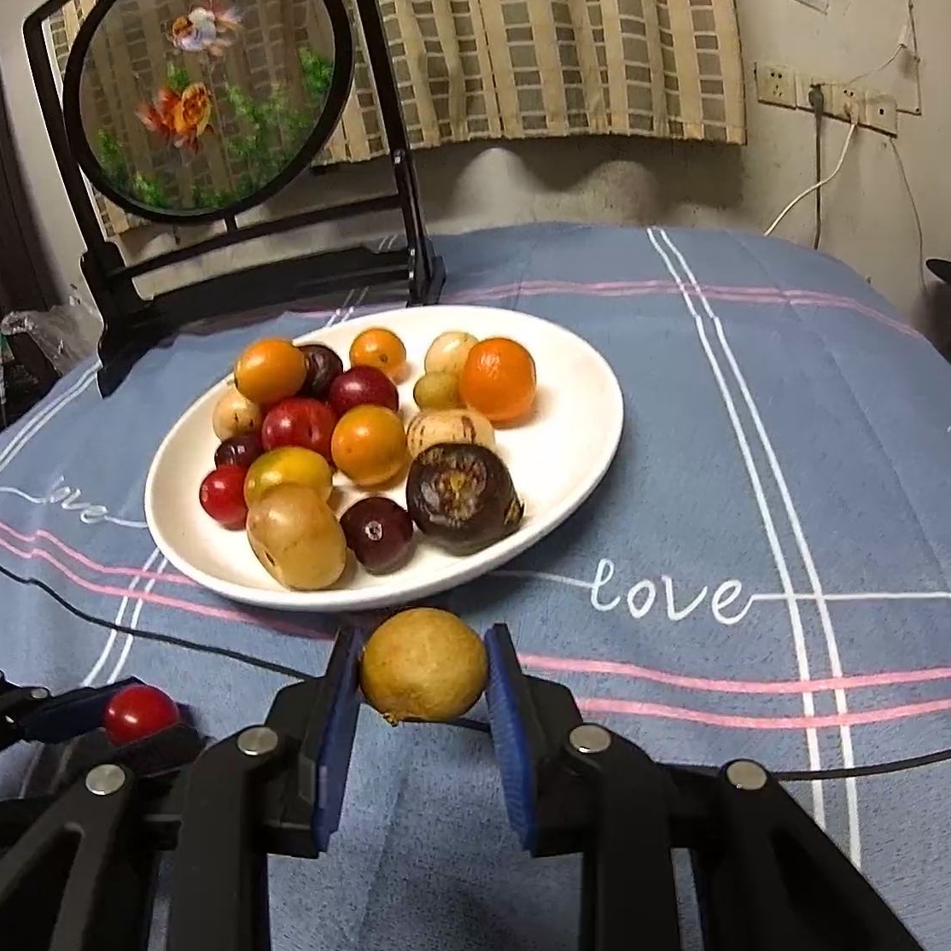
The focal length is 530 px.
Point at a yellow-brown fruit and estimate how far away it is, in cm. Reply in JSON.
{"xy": [423, 663], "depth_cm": 10.6}
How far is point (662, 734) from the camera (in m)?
0.15
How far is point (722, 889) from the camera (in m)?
0.05
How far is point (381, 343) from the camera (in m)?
0.32
